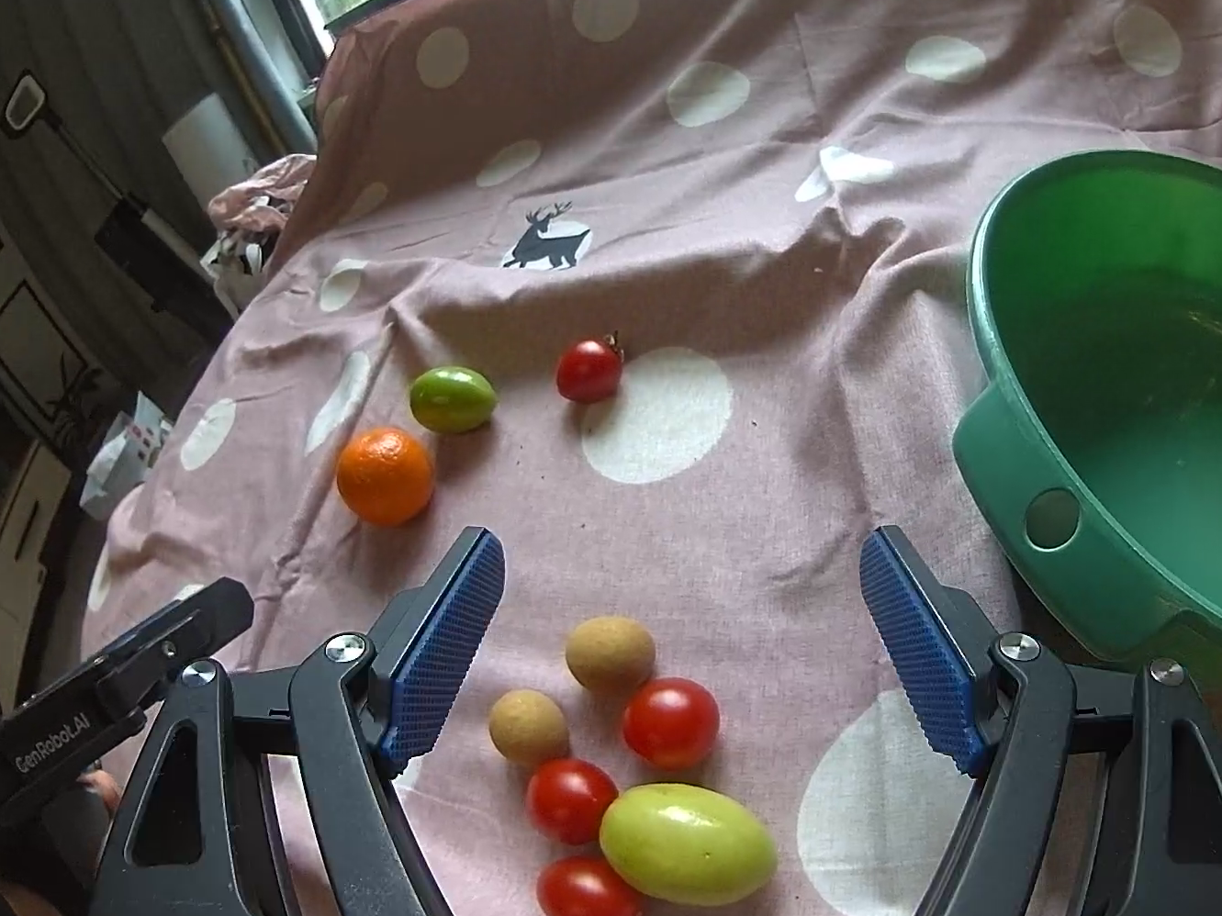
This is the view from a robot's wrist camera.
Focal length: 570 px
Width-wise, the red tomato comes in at 3.1 centimeters.
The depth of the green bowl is 18.5 centimeters.
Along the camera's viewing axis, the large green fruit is 10.1 centimeters out.
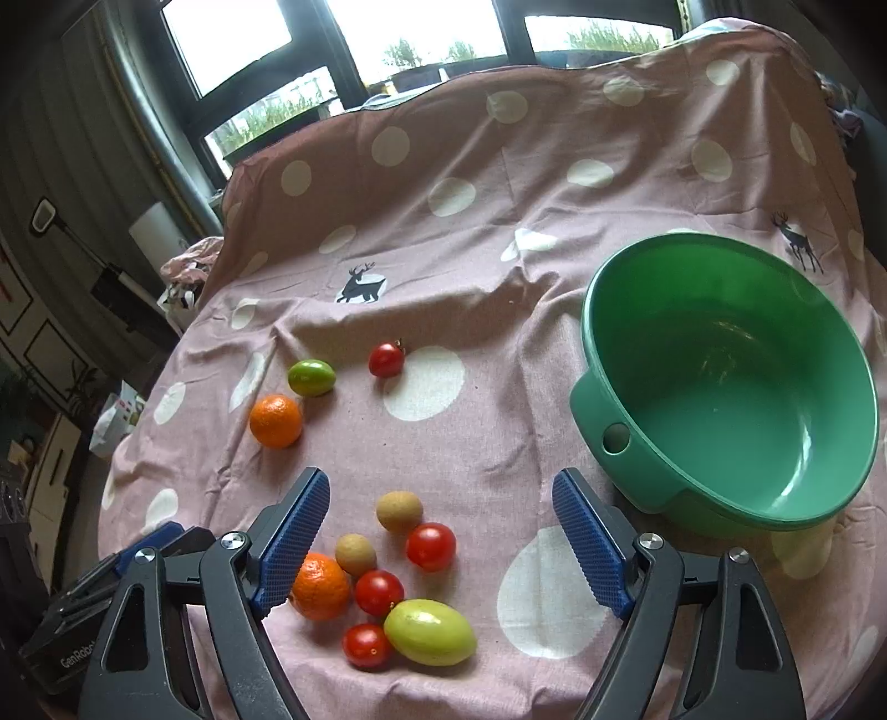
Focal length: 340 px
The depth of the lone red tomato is 27.5 centimeters.
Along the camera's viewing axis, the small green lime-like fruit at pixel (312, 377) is 28.0 centimeters out.
